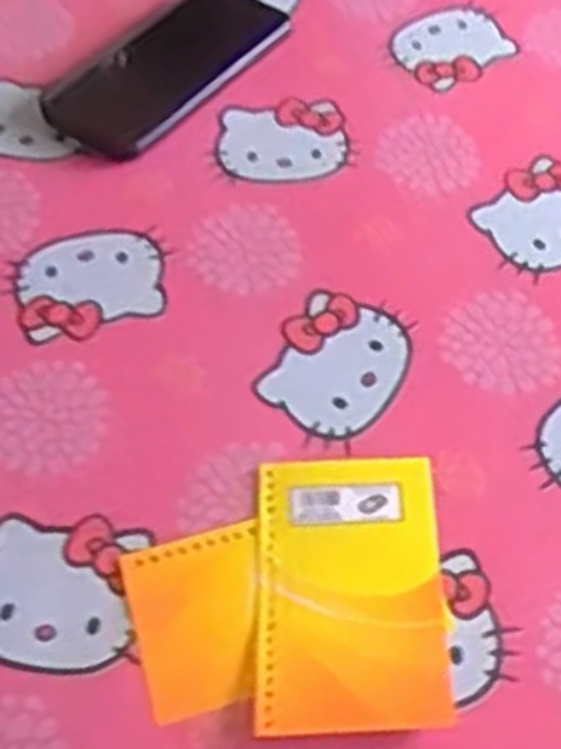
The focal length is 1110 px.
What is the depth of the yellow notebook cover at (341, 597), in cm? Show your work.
Opposite edges: (353, 459), (353, 734)
True size ≈ 12.1 cm
Apparent size = 734 - 459 = 275 px
Depth = focal length · true size / apparent size = 1110 · 12.1 / 275 = 48.8 cm
